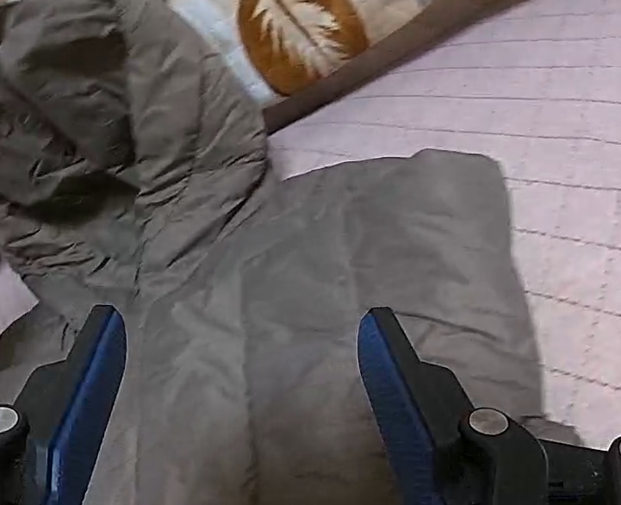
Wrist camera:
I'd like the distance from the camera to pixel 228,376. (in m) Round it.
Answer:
0.27 m
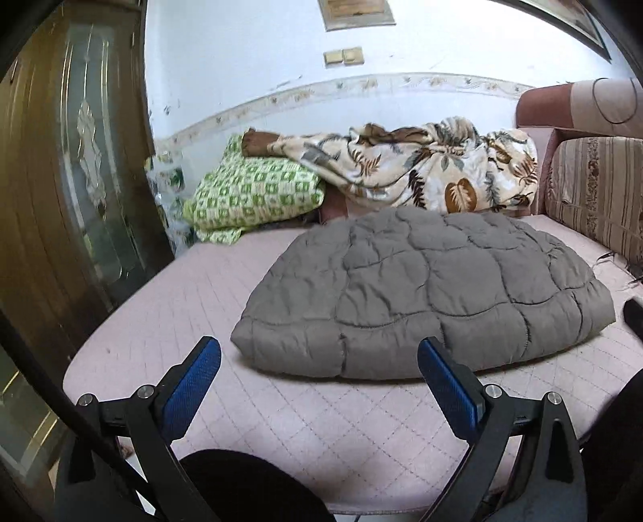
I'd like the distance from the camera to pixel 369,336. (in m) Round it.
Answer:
0.22 m
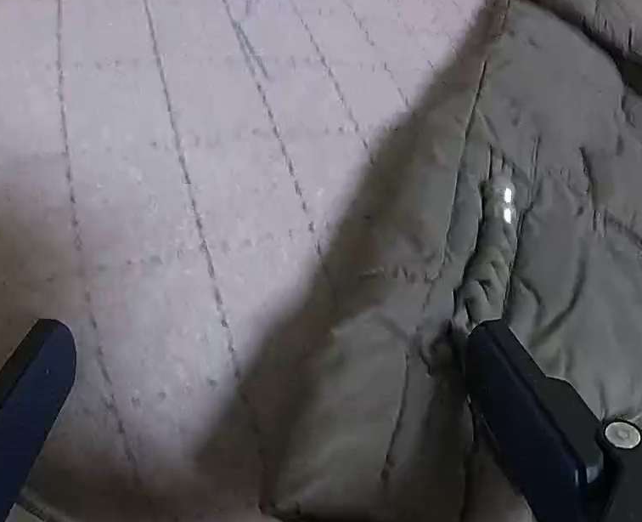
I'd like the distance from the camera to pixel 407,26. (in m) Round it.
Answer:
0.25 m
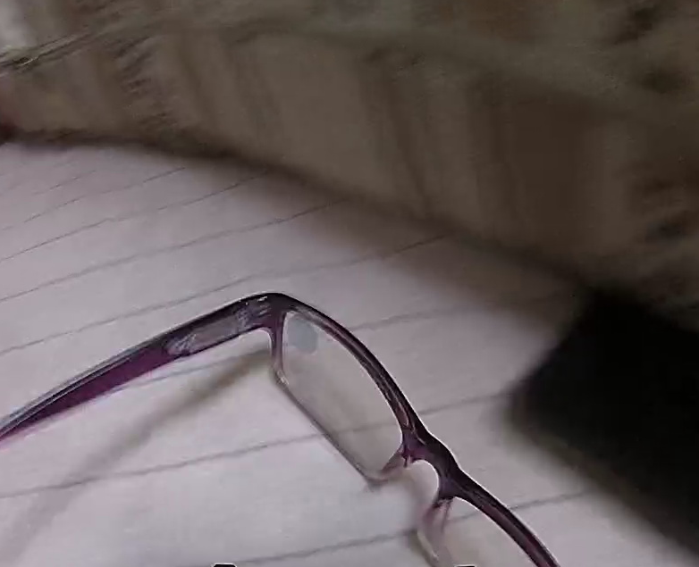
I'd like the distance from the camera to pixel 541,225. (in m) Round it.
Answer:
0.15 m
